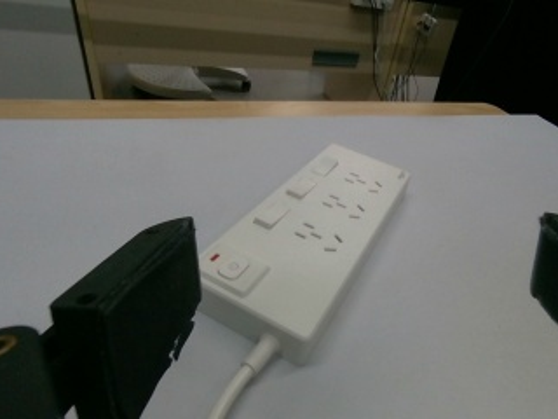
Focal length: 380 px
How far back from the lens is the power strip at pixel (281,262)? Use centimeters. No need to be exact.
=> 24 cm
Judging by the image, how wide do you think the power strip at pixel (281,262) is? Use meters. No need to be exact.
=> 0.08 m
